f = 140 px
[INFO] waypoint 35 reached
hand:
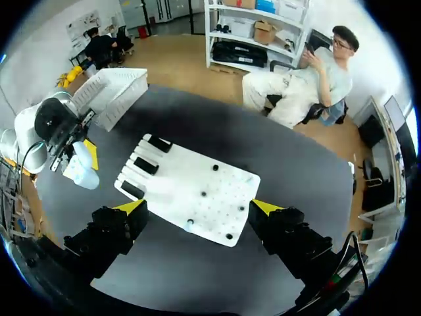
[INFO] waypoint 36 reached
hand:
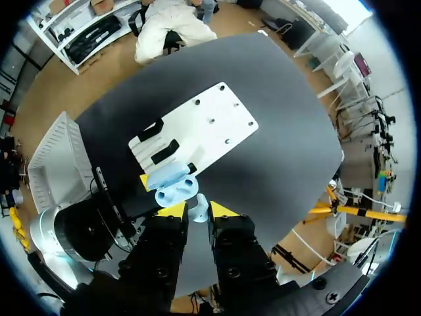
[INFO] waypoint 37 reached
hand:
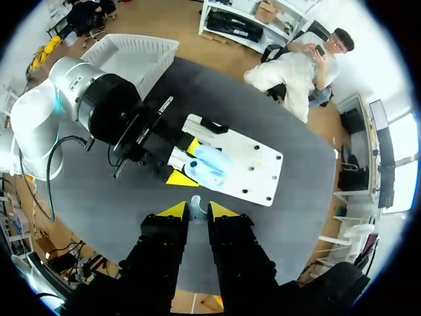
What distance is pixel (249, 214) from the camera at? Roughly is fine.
The depth of pixel (249, 214) is 330 mm.
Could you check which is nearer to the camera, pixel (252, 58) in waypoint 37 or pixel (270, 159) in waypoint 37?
Between pixel (252, 58) in waypoint 37 and pixel (270, 159) in waypoint 37, the lens is nearest to pixel (270, 159) in waypoint 37.
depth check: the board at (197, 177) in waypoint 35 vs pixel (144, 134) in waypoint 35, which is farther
For the board at (197, 177) in waypoint 35 versus pixel (144, 134) in waypoint 35, the deeper object is pixel (144, 134) in waypoint 35.
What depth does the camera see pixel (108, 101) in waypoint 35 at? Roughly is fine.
Pixel (108, 101) in waypoint 35 is at a depth of 438 mm.
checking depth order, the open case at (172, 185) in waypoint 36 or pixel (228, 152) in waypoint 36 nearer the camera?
Comparing how far the open case at (172, 185) in waypoint 36 and pixel (228, 152) in waypoint 36 are from the camera, the nearer is the open case at (172, 185) in waypoint 36.
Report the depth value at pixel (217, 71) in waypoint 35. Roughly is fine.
The z-distance from the camera to pixel (217, 71) in waypoint 35 is 1708 mm.
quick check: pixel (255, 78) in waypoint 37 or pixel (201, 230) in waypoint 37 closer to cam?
Between pixel (201, 230) in waypoint 37 and pixel (255, 78) in waypoint 37, the nearer to the camera turns out to be pixel (201, 230) in waypoint 37.
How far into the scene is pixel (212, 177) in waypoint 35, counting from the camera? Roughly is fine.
Pixel (212, 177) in waypoint 35 sits 285 mm from the camera.
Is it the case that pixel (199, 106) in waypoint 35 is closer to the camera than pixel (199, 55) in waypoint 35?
Yes
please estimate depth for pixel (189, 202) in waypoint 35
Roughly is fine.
From the lens, pixel (189, 202) in waypoint 35 is about 263 mm away.
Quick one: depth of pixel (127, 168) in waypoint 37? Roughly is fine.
The distance between the lens and pixel (127, 168) in waypoint 37 is 306 mm.
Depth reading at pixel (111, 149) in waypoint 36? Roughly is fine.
Relative to the camera, pixel (111, 149) in waypoint 36 sits at a depth of 308 mm.
